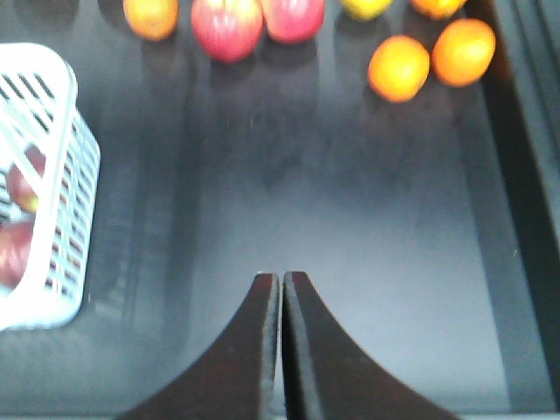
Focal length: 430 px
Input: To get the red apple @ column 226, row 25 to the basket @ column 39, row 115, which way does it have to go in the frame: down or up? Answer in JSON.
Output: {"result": "down"}
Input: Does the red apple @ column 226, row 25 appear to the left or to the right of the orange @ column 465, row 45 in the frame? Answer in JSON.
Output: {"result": "left"}
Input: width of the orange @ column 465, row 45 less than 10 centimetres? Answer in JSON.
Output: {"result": true}
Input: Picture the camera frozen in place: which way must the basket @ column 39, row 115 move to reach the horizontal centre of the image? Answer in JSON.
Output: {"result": "right"}
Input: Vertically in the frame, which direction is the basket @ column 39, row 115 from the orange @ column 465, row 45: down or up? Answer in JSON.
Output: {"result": "down"}
